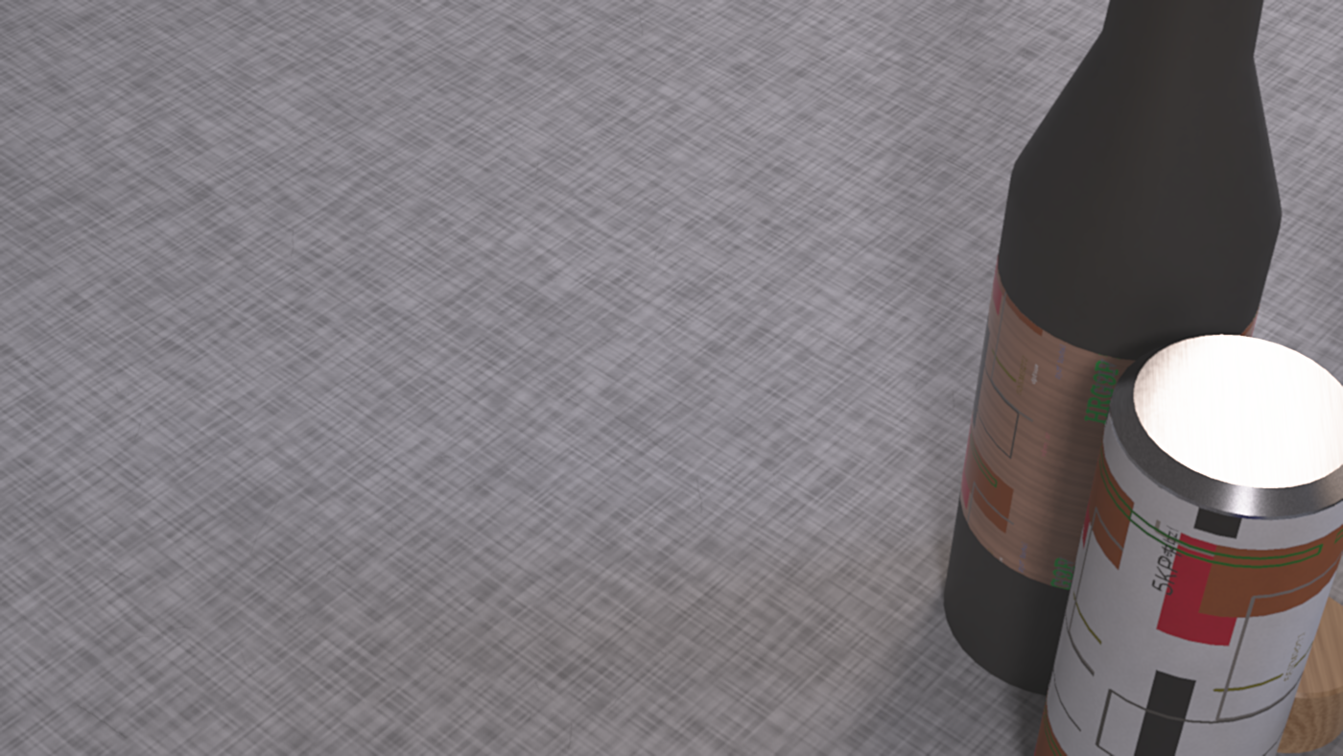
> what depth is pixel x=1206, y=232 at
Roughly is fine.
Approx. 476 mm
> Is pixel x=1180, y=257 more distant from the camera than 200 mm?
Yes
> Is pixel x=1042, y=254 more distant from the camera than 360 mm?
Yes
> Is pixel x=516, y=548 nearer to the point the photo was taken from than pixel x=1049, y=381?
No
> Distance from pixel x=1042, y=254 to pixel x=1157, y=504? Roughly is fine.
Approx. 69 mm
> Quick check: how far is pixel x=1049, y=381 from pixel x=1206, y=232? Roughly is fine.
Approx. 53 mm
